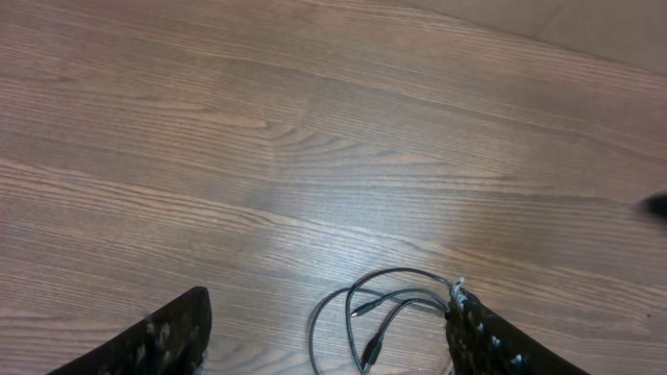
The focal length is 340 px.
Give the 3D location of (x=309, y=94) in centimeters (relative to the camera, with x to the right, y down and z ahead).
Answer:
(-3.7, -13.6, 49.0)

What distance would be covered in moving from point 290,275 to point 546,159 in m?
0.428

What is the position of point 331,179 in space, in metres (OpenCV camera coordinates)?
(-0.004, -0.012, 0.466)

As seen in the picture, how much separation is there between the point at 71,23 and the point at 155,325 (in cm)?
57.1

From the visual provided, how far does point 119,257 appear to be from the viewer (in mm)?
405

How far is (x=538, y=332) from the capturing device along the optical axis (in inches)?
18.17

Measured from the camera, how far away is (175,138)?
1.466ft

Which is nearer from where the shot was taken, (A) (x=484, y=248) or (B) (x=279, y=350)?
(B) (x=279, y=350)

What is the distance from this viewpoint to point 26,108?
42.8 centimetres

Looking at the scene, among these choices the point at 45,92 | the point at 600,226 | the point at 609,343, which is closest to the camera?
the point at 45,92

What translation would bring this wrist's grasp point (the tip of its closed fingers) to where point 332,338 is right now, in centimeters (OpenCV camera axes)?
(-0.1, 15.3, 32.6)

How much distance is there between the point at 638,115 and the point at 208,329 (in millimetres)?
751

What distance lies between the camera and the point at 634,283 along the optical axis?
49.9cm

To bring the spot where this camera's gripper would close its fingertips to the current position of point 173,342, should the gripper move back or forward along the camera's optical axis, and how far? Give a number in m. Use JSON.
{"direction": "back", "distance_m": 0.021}

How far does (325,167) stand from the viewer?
18.45 inches

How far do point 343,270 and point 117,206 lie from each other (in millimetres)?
294

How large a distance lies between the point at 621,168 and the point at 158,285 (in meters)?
0.707

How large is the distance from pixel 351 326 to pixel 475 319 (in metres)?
0.378

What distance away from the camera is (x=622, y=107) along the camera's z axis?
57.2 cm

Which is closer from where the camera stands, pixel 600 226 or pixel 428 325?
pixel 428 325

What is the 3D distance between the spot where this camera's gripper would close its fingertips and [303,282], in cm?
34.8

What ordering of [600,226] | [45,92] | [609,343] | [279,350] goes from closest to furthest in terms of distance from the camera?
[279,350], [45,92], [609,343], [600,226]

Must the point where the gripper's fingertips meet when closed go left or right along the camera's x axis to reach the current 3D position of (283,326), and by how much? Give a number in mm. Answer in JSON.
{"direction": "left", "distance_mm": 62}

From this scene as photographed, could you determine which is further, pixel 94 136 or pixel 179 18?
pixel 179 18

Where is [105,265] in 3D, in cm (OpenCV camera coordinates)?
(-27.4, 9.2, 40.1)

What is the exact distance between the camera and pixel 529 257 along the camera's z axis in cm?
48.4

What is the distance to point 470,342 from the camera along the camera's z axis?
0.081 meters
